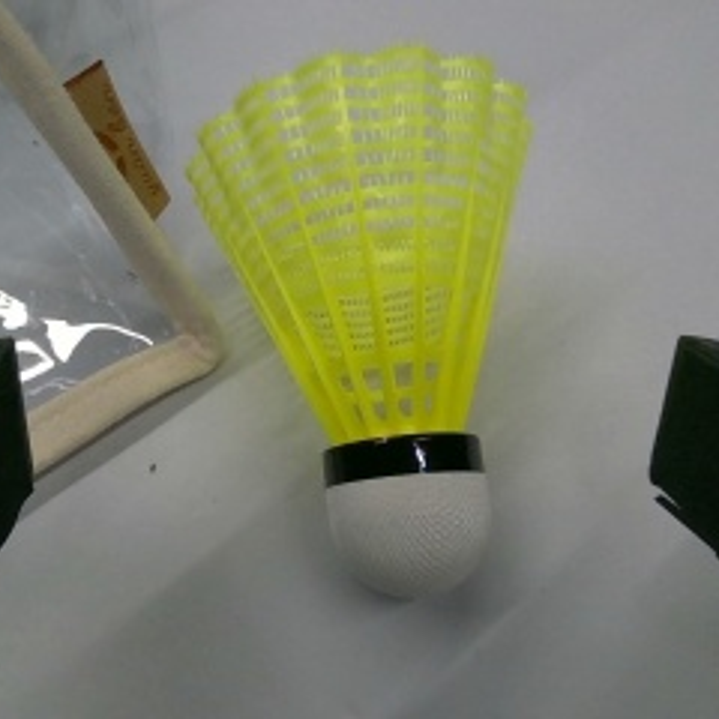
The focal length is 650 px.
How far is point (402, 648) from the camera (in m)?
0.107
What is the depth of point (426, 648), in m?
0.106
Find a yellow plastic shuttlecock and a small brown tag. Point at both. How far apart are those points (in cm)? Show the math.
Yellow plastic shuttlecock: pixel (355, 169), depth ~ 10.2 cm
Small brown tag: pixel (91, 88), depth ~ 12.0 cm
Gap across the image ~ 5.1 cm
Depth gap = 12.0 - 10.2 = 1.8 cm
Total distance = sqrt(gap across the image**2 + depth gap**2) = sqrt(5.1**2 + 1.8**2) = 5.4 cm
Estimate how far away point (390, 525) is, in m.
0.098
